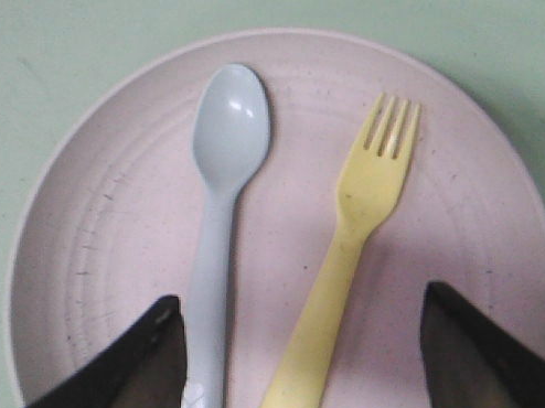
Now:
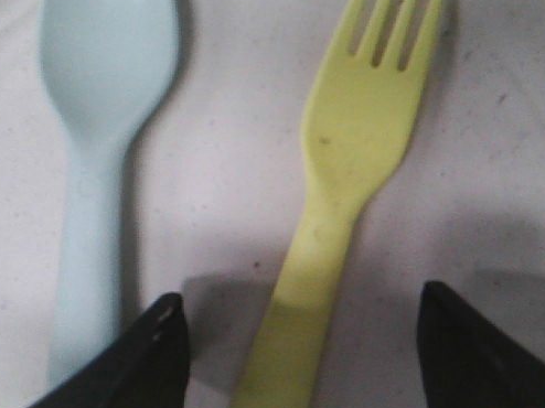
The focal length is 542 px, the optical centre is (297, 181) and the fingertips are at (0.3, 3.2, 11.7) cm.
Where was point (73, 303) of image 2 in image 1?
[200, 282]
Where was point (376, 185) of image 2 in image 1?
[378, 222]
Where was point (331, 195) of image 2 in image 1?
[351, 226]
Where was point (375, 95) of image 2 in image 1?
[378, 171]
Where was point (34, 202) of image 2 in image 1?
[181, 224]
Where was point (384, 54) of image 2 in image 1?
[385, 149]
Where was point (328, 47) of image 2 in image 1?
[352, 144]
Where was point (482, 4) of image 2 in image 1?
[440, 125]
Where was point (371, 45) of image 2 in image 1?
[377, 144]
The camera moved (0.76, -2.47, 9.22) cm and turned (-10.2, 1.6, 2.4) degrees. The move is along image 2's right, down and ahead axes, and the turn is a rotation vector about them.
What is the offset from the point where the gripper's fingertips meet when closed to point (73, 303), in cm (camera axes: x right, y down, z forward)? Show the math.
In image 1: (200, 282)
Lens distortion: small
Corrected for the turn = (200, 282) rotated by (10.2, -1.6, -2.4) degrees = (188, 189)
Disparity in x = 188 − 73 = 115 px
Pixels from centre = 188 − 297 = -109 px
Depth = (focal length × move right − pixels from centre × move ahead) / disparity = (542 × 0.76 − (-109) × 9.22) / 115 = (411.92 − (-1004.98)) / 115 = 1416.9 / 115 = 12.3 cm
Right of the camera = (x − centre x) × depth / focal length = (73 − 297) × 12.3 / 542 = -5.1 cm
Down from the camera = (y − centre y) × depth / focal length = (303 − 181) × 12.3 / 542 = 2.8 cm
From the fingertips = (right, down, depth) − fingertips = (-5.1, 2.8, 12.3) − (0.3, 3.2, 11.7) = (-5.4, -0.4, 0.6) cm
Between the fingers? no
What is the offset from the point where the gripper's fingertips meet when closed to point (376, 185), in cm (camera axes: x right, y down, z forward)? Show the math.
In image 1: (378, 222)
Lens distortion: small
Corrected for the turn = (378, 222) rotated by (10.2, -1.6, -2.4) degrees = (362, 122)
Disparity in y = 122 − 185 = -63 px
Pixels from centre = 122 − 181 = -59 px
Depth = (focal length × move down − pixels from centre × move ahead) / disparity = (542 × (-2.47) − (-59) × 9.22) / (-63) = (-1338.74 − (-543.98)) / (-63) = -794.76 / (-63) = 12.6 cm
Right of the camera = (x − centre x) × depth / focal length = (376 − 297) × 12.6 / 542 = 1.8 cm
Down from the camera = (y − centre y) × depth / focal length = (185 − 181) × 12.6 / 542 = 0.1 cm
From the fingertips = (right, down, depth) − fingertips = (1.8, 0.1, 12.6) − (0.3, 3.2, 11.7) = (1.5, -3.1, 0.9) cm
Between the fingers? no
